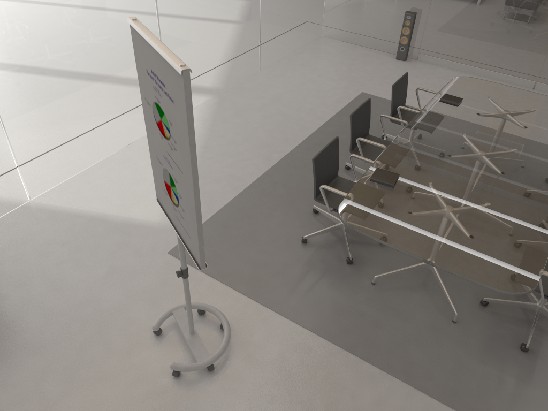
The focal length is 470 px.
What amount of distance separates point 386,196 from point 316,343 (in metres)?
1.16

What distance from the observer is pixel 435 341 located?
3343 millimetres

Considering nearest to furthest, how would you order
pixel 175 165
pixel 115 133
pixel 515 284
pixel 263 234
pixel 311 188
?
pixel 175 165
pixel 515 284
pixel 263 234
pixel 311 188
pixel 115 133

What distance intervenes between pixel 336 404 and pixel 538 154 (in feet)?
8.74

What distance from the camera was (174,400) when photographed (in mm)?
2944

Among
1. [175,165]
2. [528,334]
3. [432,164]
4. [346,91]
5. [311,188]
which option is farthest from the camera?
[346,91]

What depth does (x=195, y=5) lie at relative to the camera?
5.30 metres

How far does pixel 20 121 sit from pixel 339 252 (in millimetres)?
2933

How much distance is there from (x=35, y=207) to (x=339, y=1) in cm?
568

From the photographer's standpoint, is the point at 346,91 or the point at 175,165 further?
the point at 346,91

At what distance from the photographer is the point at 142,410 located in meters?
2.89

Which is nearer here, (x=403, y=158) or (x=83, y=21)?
(x=403, y=158)

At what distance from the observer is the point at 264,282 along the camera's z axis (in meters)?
3.72

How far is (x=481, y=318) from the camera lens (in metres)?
3.51

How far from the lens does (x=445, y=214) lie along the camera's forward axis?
10.8ft

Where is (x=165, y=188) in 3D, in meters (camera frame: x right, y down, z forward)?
(-0.58, -0.09, 2.56)

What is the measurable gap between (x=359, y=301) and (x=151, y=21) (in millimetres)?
3465

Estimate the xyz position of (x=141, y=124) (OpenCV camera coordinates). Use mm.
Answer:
(-1472, -901, 5276)

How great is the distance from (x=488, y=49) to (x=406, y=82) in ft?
8.35

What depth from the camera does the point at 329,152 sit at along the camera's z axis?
3.88m

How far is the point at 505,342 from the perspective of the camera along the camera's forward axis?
11.0ft

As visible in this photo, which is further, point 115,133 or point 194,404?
point 115,133

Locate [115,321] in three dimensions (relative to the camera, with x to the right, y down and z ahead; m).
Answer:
(-1.13, 0.83, 3.39)
